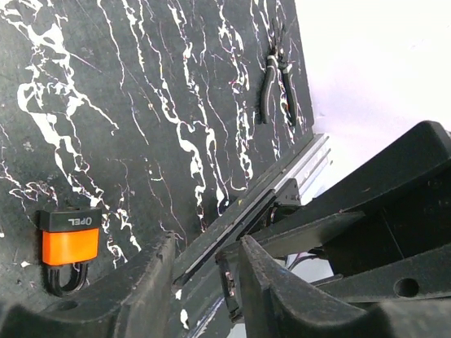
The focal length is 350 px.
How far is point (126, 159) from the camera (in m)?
0.33
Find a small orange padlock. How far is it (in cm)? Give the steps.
Location: (68, 227)
Edge pixels: (43, 254), (97, 250)
Span in pixels = √((97 - 43)² + (254 - 250)²) = 54 px
True span ≈ 4.1 cm
Depth = focal length · true span / span in pixels = 350 · 4.1 / 54 = 26.6 cm
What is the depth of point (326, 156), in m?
0.75
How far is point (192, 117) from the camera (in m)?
0.41
